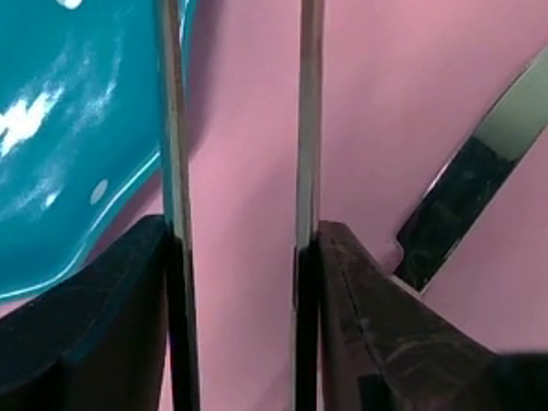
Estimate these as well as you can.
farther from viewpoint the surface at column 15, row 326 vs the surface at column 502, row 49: surface at column 502, row 49
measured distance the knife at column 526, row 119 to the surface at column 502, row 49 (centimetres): 2
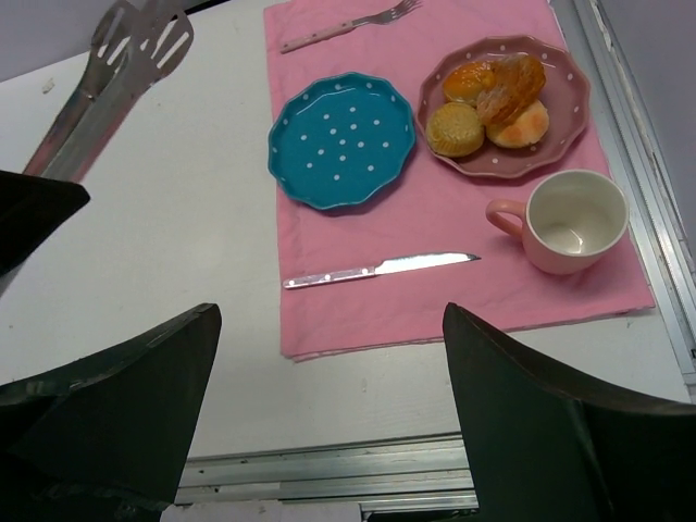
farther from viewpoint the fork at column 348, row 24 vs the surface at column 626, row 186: fork at column 348, row 24
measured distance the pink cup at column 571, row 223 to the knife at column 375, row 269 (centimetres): 22
